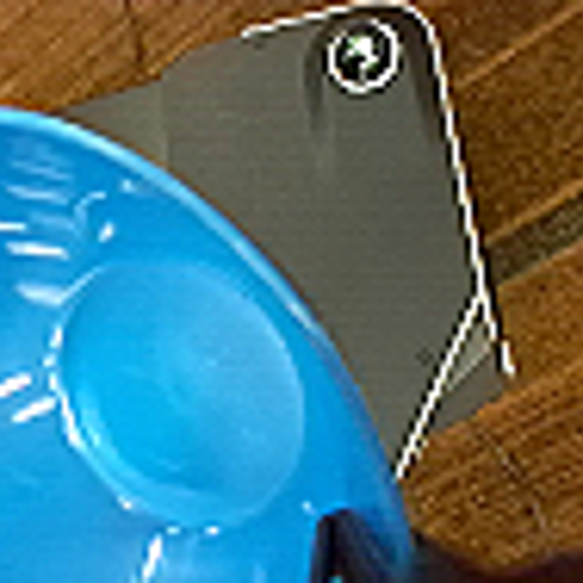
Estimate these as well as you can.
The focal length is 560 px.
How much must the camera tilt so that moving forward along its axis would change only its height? ~15°
